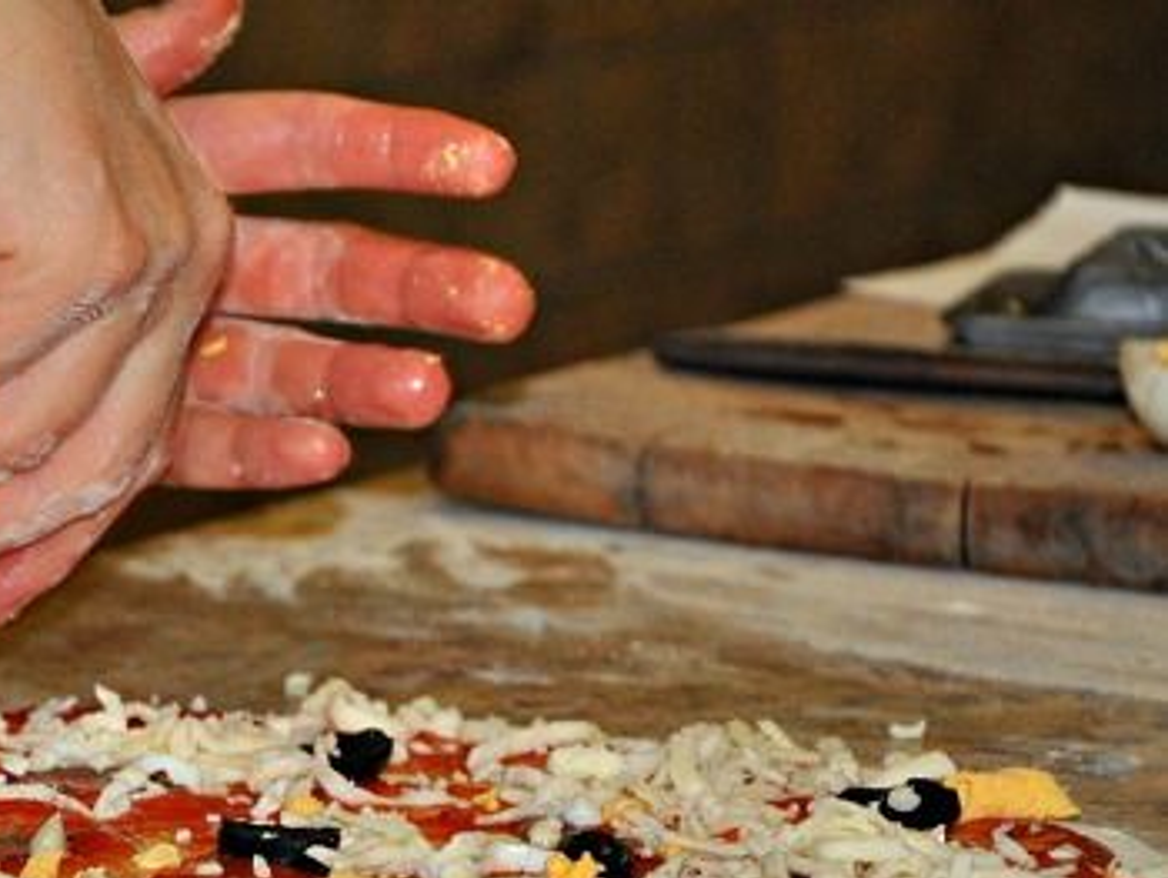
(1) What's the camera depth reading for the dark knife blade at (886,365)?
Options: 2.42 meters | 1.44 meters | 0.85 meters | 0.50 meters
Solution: 1.44 meters
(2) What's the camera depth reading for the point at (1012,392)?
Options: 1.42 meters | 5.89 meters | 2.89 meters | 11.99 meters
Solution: 1.42 meters
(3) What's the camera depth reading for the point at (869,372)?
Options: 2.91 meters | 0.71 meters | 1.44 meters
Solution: 1.44 meters
